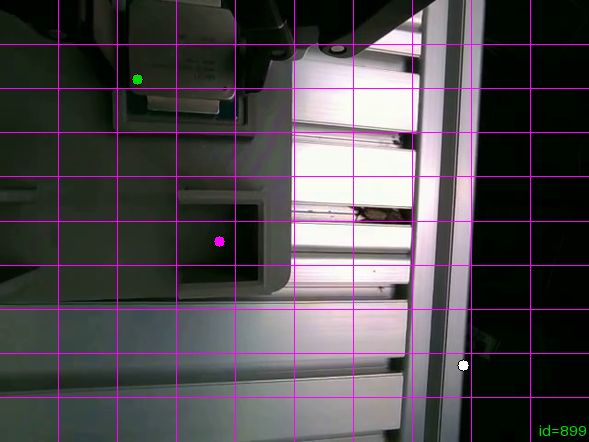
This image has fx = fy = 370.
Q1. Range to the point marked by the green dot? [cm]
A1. 12.3

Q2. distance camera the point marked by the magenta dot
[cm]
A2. 15.9

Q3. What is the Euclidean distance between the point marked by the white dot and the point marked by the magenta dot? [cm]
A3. 15.0

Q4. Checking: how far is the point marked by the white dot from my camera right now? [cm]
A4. 20.0

